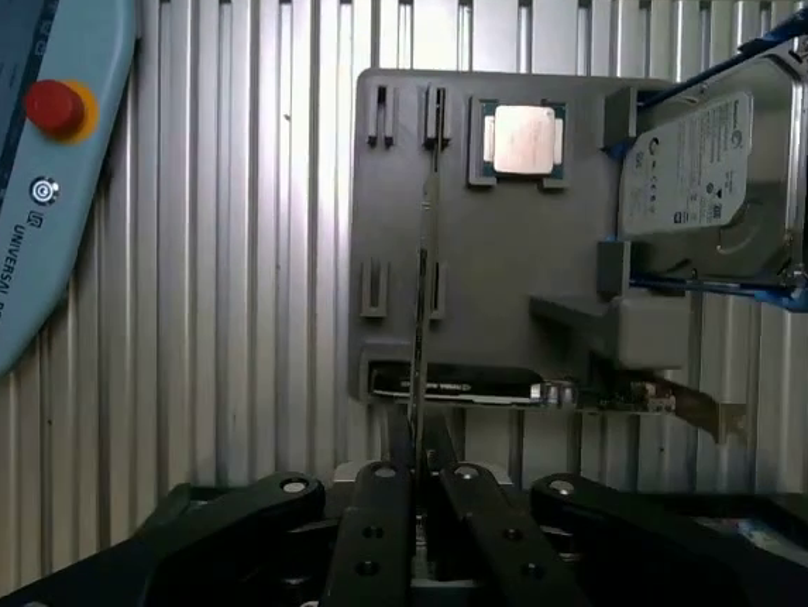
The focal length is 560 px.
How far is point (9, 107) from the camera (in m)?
0.333
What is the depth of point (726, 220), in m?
0.252
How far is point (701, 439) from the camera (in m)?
0.372
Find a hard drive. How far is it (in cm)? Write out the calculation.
Location: (719, 187)
Edge pixels: (718, 283), (722, 74)
Size in pixels = sqrt((722 - 718)^2 + (283 - 74)^2) = 209 px
Physical size ≈ 9.9 cm
Depth = focal length * physical size / size in pixels = 560 * 9.9 / 209 = 26.5 cm
